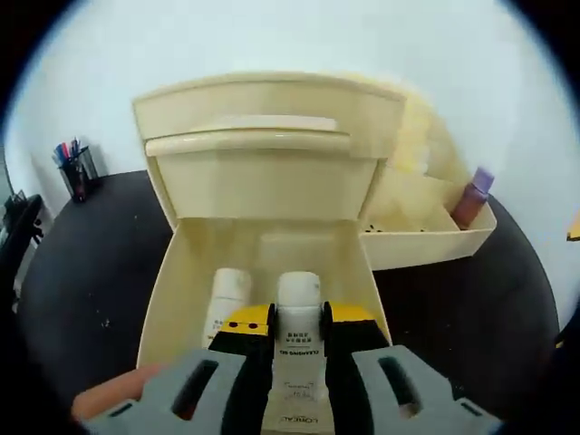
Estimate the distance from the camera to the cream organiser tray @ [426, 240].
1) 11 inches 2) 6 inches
2
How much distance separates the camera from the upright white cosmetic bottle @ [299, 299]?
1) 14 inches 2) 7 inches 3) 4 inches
3
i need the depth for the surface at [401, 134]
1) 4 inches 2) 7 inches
2
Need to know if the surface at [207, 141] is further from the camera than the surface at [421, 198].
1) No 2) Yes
1
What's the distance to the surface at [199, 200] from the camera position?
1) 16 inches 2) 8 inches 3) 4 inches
3
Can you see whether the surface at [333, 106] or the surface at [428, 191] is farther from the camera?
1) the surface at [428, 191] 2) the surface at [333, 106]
1
